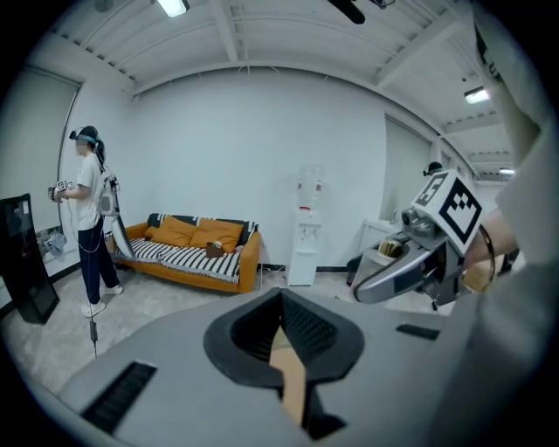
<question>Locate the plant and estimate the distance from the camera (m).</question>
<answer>plant not found</answer>
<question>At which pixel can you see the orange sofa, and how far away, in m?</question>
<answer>(192, 249), 1.3m</answer>
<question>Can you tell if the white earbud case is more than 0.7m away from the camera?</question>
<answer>can't see any white earbud case</answer>
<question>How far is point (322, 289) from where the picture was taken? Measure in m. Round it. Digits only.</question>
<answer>1.5</answer>
